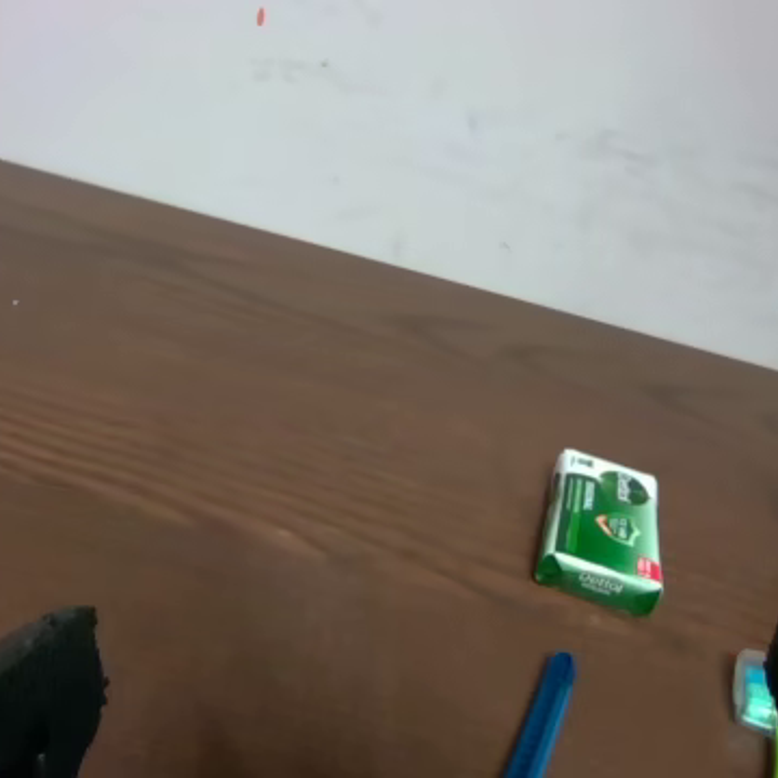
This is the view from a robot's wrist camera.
Input: What about the green packet, within 41 cm of the jaw tips? True or false?
Output: true
